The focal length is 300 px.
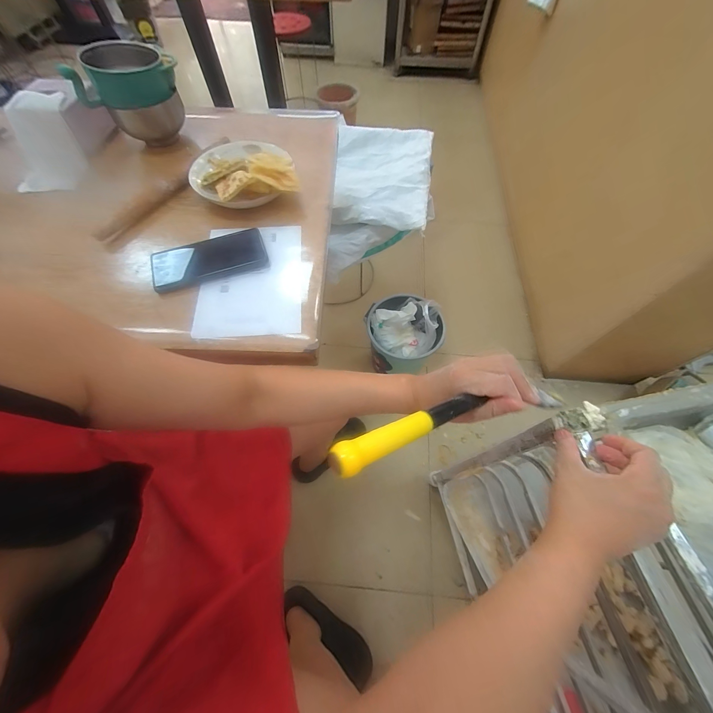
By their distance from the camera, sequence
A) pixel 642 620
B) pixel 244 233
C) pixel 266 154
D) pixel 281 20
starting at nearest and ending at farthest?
pixel 244 233 < pixel 266 154 < pixel 642 620 < pixel 281 20

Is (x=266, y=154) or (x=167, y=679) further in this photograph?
(x=266, y=154)

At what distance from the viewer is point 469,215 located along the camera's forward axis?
156.5 centimetres

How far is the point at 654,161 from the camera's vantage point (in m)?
0.90

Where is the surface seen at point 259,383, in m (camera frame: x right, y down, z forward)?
(-0.113, 0.032, 0.350)

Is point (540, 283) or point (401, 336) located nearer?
point (401, 336)

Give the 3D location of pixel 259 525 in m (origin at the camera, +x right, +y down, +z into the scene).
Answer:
(-0.165, 0.289, 0.511)

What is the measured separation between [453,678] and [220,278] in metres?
0.48

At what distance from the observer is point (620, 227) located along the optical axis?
3.317 feet

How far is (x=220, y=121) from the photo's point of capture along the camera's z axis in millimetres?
635

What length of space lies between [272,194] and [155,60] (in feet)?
0.99

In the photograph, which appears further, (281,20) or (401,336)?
(281,20)

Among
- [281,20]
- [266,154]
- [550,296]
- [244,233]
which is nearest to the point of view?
[244,233]

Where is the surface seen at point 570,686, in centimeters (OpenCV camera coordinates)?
(46.3, 71.3, 64.8)

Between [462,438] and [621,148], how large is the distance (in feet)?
3.63

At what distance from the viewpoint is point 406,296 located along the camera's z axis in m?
1.01

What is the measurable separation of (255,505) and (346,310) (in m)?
0.96

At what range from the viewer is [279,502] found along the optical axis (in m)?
0.55

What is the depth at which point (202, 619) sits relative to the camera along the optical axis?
41.2cm

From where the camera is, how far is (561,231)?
1.21m

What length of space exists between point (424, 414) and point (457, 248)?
1506 millimetres

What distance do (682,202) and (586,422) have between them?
0.99 meters

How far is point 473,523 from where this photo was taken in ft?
2.56
